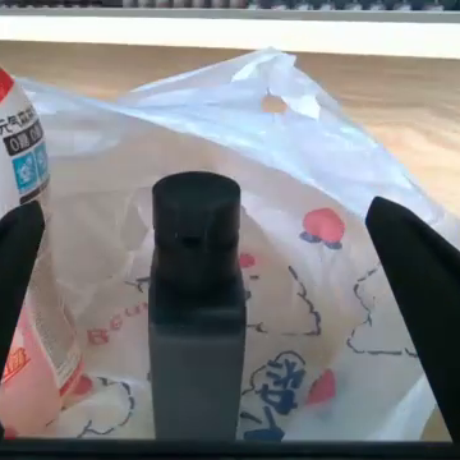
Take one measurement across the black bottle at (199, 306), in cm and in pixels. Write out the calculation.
Physical size ≈ 3.5 cm
Edges: (148, 306), (244, 306)
Size in pixels = 244 − 148 = 96 px
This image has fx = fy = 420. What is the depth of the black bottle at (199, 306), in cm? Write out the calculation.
Distance = focal length × physical size ÷ size in pixels = 420 × 3.5 ÷ 96 = 15.3 cm
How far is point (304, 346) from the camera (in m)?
0.262
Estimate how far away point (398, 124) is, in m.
0.368
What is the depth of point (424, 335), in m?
0.095
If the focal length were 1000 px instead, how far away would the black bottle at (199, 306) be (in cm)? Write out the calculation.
Distance = focal length × physical size ÷ size in pixels = 1000 × 3.5 ÷ 96 = 36.5 cm
